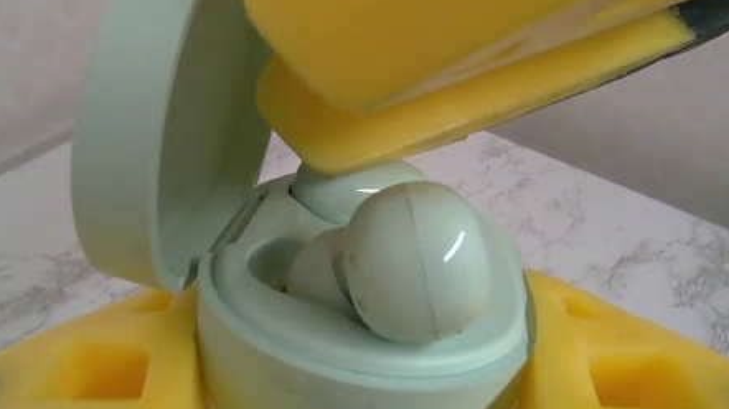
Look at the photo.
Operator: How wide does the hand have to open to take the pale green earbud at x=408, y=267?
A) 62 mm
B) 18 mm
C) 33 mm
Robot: B
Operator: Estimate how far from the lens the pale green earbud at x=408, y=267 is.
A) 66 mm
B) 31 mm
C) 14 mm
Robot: A
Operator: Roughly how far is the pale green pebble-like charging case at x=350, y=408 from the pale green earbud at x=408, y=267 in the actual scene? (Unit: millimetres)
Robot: 16 mm
